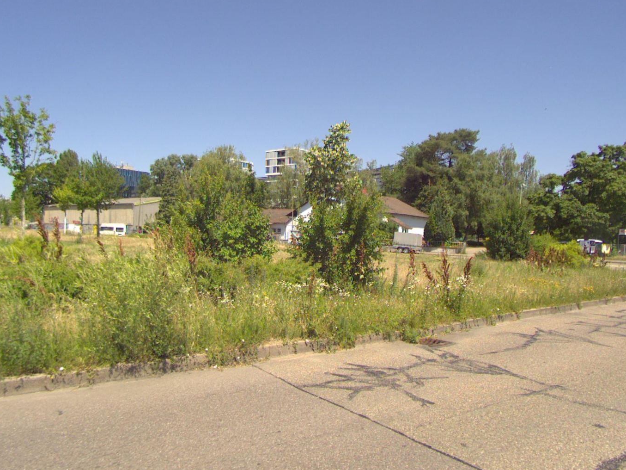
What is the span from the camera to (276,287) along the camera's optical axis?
8364mm

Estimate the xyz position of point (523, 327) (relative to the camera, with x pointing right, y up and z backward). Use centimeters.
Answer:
(389, -167, -896)

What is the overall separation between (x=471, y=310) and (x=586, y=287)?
5477mm

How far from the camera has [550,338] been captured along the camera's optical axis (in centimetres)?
798

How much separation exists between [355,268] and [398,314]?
2.54 metres

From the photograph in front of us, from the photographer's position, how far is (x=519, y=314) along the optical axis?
10.3 m

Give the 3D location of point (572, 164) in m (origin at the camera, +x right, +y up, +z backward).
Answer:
(22.86, 5.94, -43.21)

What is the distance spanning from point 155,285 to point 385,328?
12.9 ft

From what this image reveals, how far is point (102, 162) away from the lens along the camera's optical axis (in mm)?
37376

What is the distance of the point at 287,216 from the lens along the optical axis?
235 feet

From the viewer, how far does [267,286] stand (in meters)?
8.15

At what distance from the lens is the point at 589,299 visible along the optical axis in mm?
12876

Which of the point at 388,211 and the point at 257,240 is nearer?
the point at 257,240

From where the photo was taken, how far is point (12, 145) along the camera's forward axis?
15434 mm

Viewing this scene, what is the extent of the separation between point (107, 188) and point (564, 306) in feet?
116

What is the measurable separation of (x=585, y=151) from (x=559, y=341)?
44.0 metres

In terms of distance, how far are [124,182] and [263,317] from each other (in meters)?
37.5

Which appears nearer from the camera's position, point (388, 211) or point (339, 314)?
point (339, 314)

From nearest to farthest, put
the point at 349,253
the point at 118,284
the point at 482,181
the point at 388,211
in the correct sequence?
the point at 118,284
the point at 349,253
the point at 388,211
the point at 482,181

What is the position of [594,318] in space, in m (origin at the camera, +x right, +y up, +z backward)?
(5.88, -1.70, -10.26)

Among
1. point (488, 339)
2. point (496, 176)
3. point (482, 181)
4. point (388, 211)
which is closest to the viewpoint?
point (488, 339)

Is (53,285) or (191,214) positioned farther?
(191,214)

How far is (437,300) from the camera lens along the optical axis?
30.1ft
